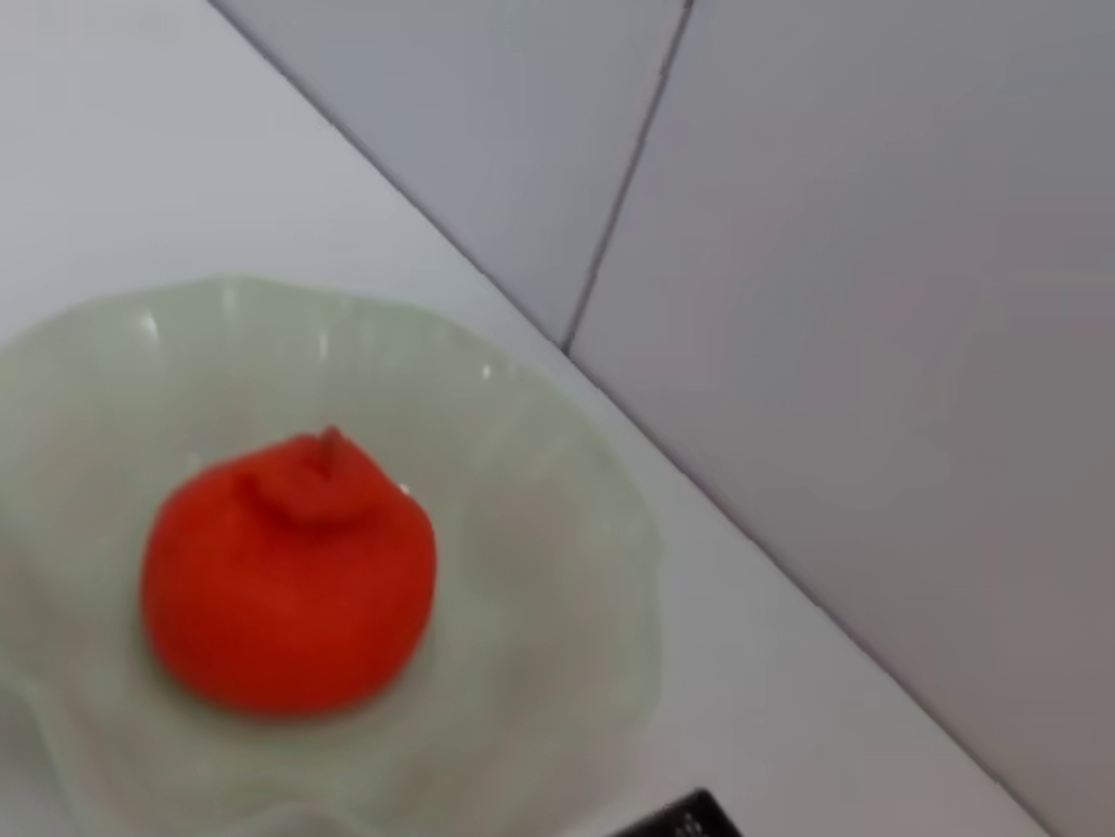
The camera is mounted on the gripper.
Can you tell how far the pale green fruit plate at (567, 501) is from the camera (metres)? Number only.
0.424
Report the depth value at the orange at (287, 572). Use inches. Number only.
13.8
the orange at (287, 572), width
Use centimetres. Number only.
8.3
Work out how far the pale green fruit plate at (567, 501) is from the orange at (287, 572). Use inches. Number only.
4.1
